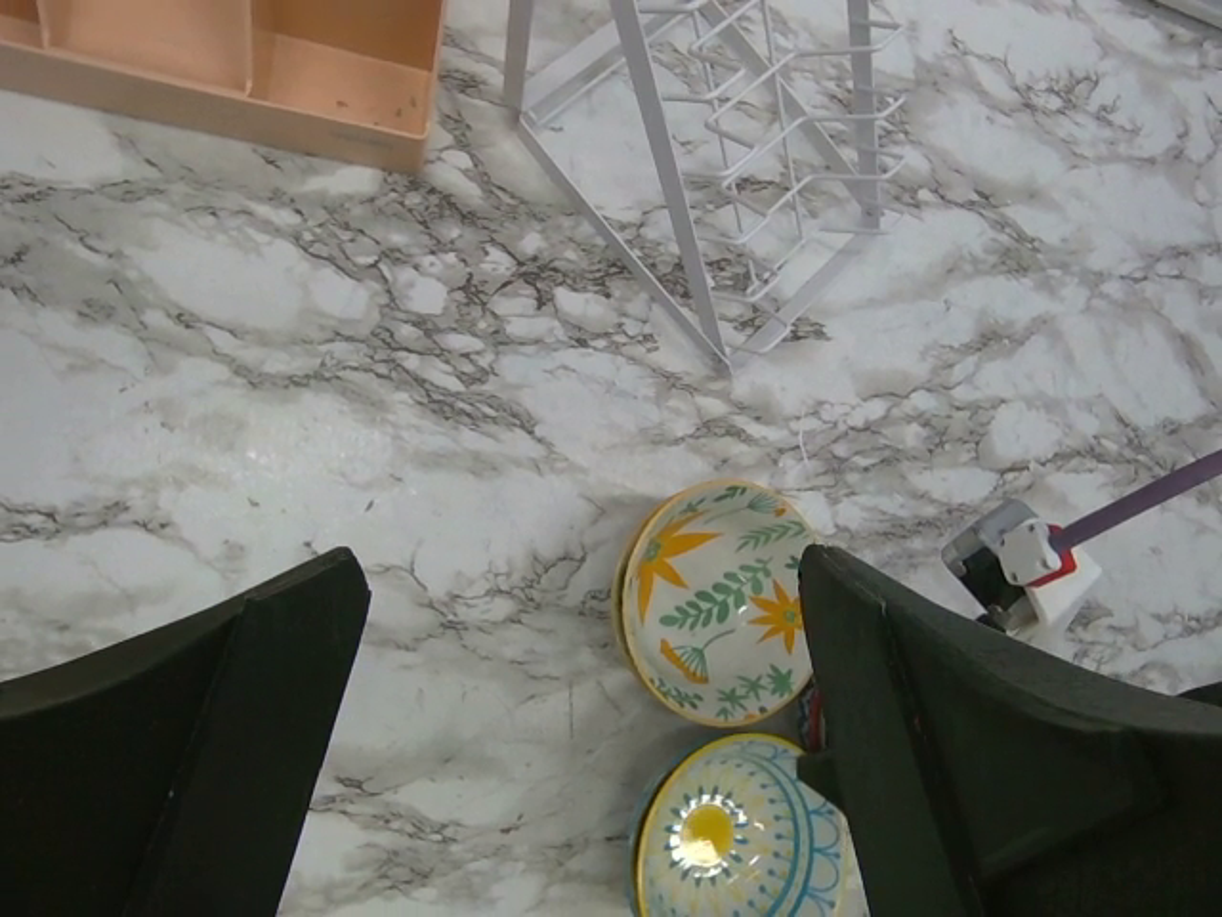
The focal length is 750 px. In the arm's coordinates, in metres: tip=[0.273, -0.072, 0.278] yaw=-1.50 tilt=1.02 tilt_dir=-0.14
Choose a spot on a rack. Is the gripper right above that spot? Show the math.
Rack: at (808, 163)
Spot straight below the gripper: (443, 555)
Gap right in the image: about 0.232 m
Gap up in the image: about 0.258 m
Image right, in the arm's axes = (cos(yaw), sin(yaw)) = (cos(-1.50), sin(-1.50)) = (0.071, -0.997)
Image up, in the arm's axes = (-sin(yaw), cos(yaw)) = (0.997, 0.071)
Move = gap right * image right + gap up * image up = 0.232 * (0.071, -0.997) + 0.258 * (0.997, 0.071) = (0.274, -0.213) m
Goal = tip + move = (0.273, -0.072) + (0.274, -0.213) = (0.547, -0.285) m
Length of the move = sqrt(0.274^2 + (-0.213)^2) = 0.347 m
Lined up (within 0.02 m)? 0.347 >= 0.02, so no
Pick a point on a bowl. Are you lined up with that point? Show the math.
Bowl: at (711, 616)
Spot straight below the gripper: (443, 555)
Gap right in the image: about 0.147 m
Gap up in the image: about -0.034 m
Image right, in the arm's axes = (cos(yaw), sin(yaw)) = (cos(-1.50), sin(-1.50)) = (0.071, -0.997)
Image up, in the arm's axes = (-sin(yaw), cos(yaw)) = (0.997, 0.071)
Move = gap right * image right + gap up * image up = 0.147 * (0.071, -0.997) + (-0.034) * (0.997, 0.071) = (-0.023, -0.149) m
Goal = tip + move = (0.273, -0.072) + (-0.023, -0.149) = (0.250, -0.221) m
Length of the move = sqrt((-0.023)^2 + (-0.149)^2) = 0.151 m
Lined up (within 0.02 m)? 0.151 >= 0.02, so no
